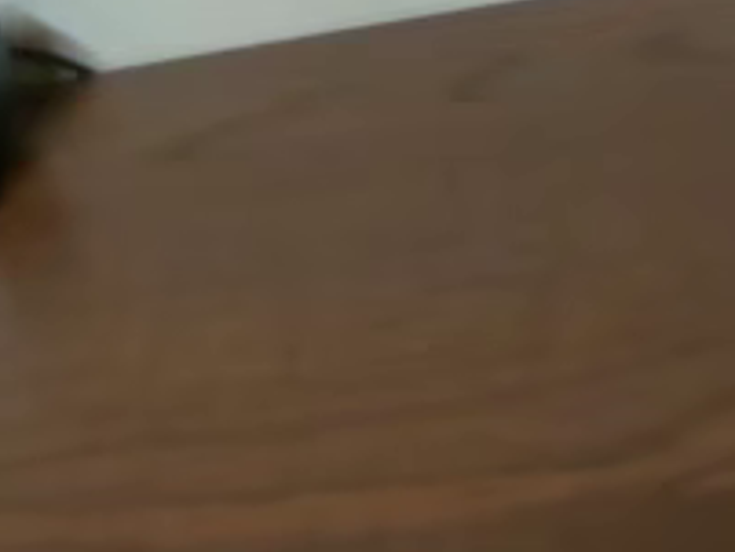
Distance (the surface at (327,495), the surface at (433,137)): 8.1 in
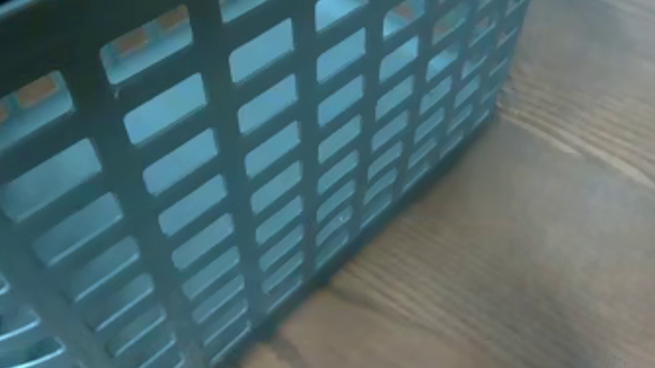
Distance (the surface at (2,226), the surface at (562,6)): 20.4 in
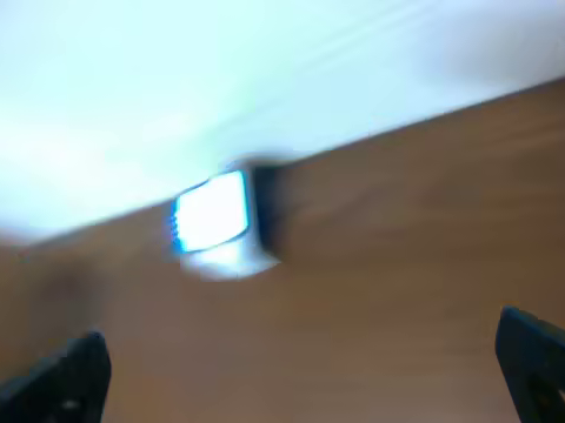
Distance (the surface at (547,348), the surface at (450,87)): 14.1 in
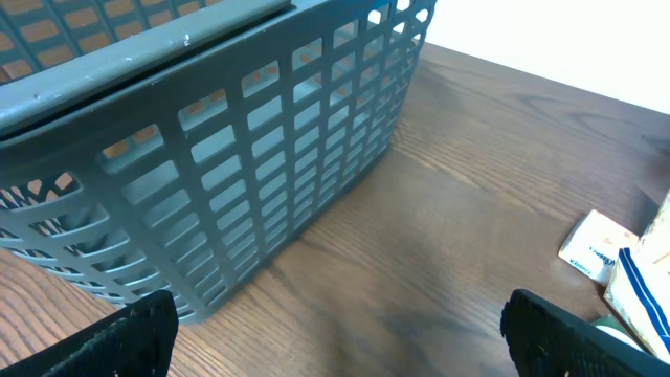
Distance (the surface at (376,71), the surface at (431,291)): 8.7 in
